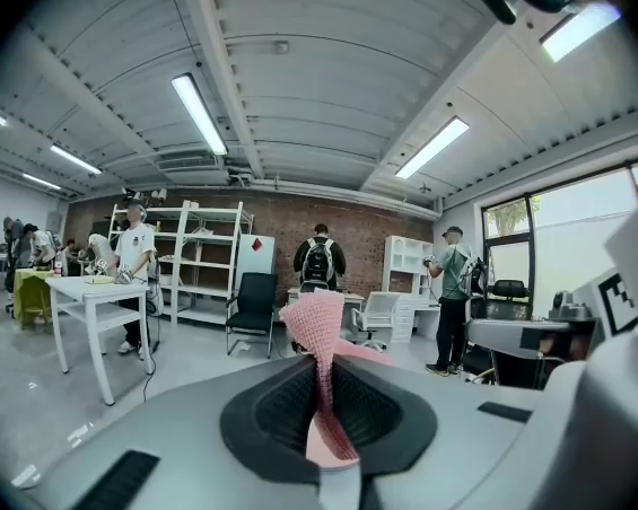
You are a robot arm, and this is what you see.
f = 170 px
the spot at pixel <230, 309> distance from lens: 2.2 metres
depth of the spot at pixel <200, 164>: 2.3 metres
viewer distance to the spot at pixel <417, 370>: 1.5 metres
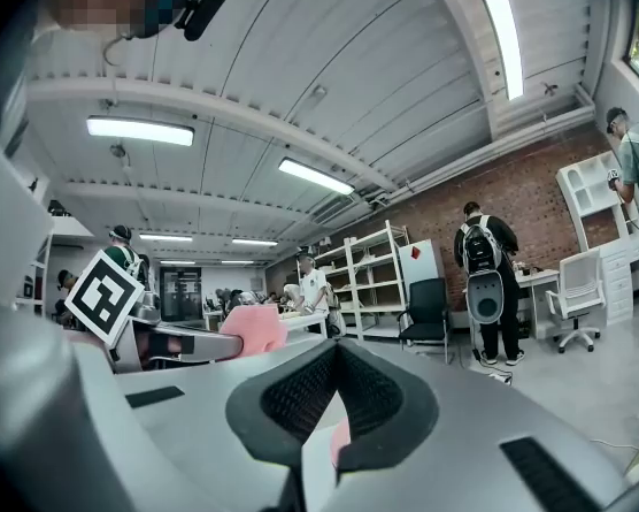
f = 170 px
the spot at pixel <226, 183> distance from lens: 2.6 metres
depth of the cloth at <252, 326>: 0.2 metres
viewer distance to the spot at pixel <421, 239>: 2.6 metres
